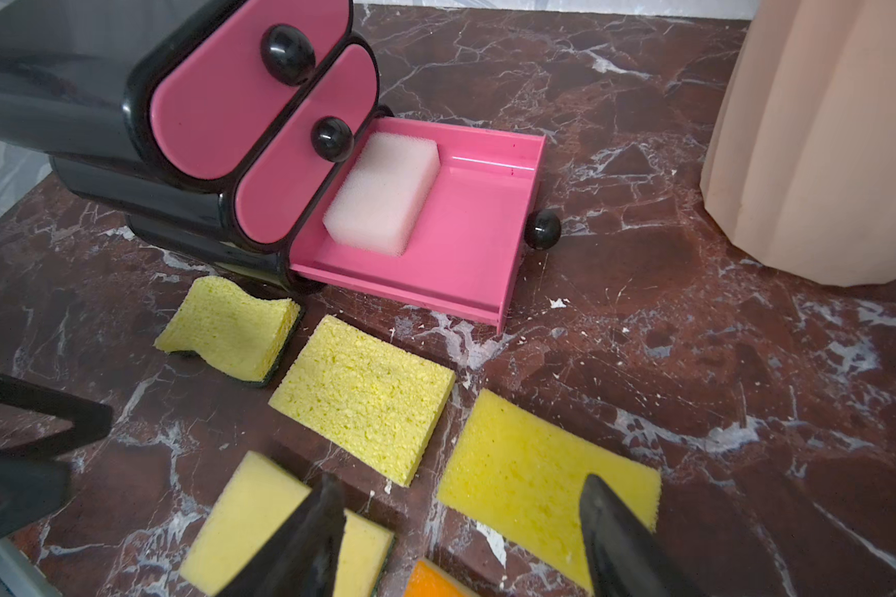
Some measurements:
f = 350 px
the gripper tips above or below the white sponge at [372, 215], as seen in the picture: Below.
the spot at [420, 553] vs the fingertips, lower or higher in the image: Lower.
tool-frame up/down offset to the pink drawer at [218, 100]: Up by 9.1 centimeters.
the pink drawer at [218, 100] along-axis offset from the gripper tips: 15.5 centimeters.
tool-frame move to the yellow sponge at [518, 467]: Right by 3.6 centimeters, then down by 9.6 centimeters, then forward by 8.2 centimeters.
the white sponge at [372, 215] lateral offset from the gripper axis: Left by 7.7 centimeters.
